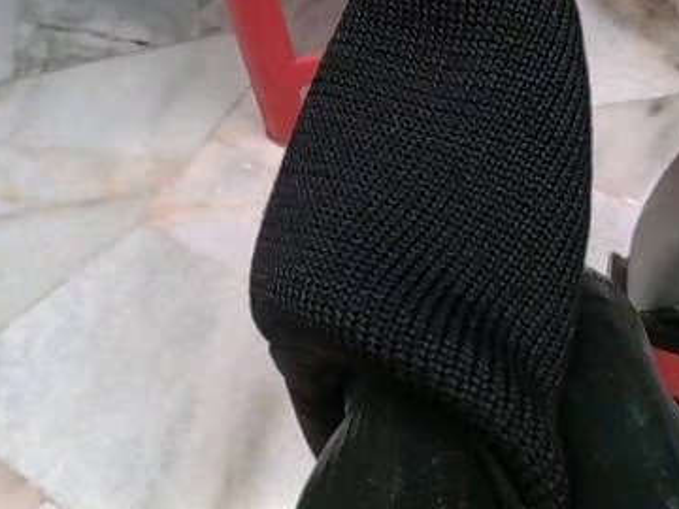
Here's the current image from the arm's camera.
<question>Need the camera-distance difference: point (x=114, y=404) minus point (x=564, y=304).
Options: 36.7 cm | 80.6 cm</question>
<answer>80.6 cm</answer>
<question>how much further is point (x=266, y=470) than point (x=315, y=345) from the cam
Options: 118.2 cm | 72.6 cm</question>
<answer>72.6 cm</answer>
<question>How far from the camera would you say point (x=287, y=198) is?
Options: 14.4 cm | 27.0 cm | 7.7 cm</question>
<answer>7.7 cm</answer>
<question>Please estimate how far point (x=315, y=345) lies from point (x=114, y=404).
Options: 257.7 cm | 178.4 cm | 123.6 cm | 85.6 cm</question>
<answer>85.6 cm</answer>
